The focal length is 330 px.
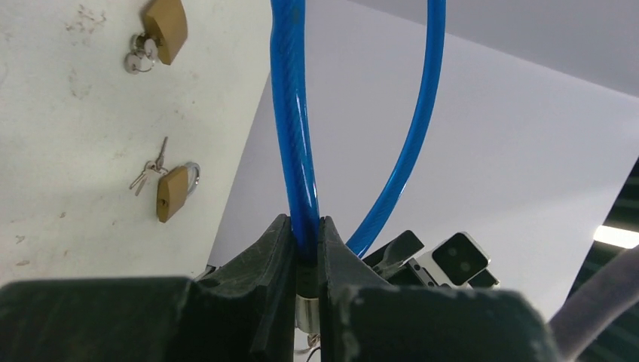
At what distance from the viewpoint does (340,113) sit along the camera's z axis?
0.809 m

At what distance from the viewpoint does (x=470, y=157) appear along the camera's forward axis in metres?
0.819

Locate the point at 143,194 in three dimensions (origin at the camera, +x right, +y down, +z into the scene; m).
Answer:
(-0.212, 0.012, 0.395)

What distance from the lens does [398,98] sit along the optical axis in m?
0.808

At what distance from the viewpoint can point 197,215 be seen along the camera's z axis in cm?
59.7

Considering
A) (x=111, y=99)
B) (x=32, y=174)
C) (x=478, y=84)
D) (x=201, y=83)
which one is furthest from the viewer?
(x=478, y=84)

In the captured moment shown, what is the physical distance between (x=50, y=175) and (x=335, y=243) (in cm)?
26.3

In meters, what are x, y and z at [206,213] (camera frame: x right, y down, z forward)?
(-0.220, 0.055, 0.642)

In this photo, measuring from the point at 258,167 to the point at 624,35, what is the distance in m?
0.834

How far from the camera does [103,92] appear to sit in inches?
10.98

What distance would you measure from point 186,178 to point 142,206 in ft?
0.254

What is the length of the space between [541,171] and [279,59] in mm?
920

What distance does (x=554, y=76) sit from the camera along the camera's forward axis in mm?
798

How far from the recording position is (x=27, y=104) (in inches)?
8.53

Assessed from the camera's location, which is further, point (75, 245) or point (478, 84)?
point (478, 84)

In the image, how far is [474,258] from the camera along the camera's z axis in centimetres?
31.6

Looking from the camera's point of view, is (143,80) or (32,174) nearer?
(32,174)

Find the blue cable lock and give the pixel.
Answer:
[294, 113]
